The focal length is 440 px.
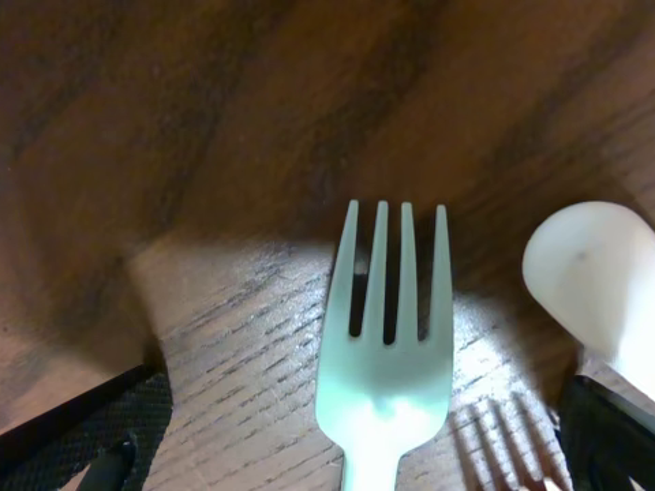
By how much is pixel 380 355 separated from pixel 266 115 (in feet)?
0.15

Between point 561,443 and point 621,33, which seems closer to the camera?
point 621,33

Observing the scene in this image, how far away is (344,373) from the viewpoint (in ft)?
0.26

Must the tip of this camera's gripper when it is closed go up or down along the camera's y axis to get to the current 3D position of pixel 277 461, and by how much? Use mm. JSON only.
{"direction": "down", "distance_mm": 17}

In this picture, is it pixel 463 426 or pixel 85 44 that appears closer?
pixel 85 44

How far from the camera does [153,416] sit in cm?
9.4

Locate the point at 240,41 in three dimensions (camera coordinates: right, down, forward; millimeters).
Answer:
(-13, -31, 69)

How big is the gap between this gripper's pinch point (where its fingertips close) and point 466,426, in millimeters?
25

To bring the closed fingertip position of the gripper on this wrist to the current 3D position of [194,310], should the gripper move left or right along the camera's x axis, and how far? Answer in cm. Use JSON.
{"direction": "left", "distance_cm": 3.3}

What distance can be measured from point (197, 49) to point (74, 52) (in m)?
0.02

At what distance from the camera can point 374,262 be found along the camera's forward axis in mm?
78

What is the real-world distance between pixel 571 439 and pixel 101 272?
0.10 meters

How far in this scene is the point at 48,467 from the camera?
0.214ft

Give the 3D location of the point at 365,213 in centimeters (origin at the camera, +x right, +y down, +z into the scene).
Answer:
(0.7, -0.6, 7.8)

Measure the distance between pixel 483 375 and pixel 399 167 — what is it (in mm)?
49

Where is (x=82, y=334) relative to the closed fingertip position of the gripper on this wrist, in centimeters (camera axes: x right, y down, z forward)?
(-5.7, -1.6, 0.0)

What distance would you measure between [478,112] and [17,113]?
0.250 ft

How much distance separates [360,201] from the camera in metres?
0.08

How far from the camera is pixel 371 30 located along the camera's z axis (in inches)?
2.62

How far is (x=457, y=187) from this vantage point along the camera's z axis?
7.5 centimetres

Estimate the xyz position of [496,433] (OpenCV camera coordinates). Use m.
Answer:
(0.038, 0.043, 0.098)

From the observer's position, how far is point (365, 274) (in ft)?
0.26

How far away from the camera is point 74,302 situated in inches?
3.62

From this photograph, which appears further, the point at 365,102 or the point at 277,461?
the point at 277,461
